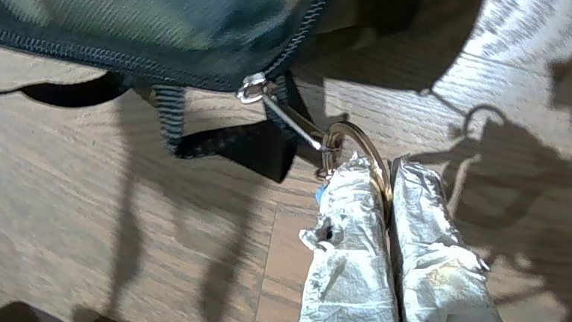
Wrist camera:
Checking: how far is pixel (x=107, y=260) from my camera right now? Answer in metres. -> It's roughly 0.444m from the lens.
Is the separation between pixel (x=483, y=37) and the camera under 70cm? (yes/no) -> Yes
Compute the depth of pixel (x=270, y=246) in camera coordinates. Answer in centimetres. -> Approximately 36.7cm.
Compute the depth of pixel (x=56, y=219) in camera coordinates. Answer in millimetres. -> I'd estimate 456mm.
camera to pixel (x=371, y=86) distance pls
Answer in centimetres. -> 30.4cm from the camera.
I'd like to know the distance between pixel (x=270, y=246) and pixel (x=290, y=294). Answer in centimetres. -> They're about 4.2cm apart.
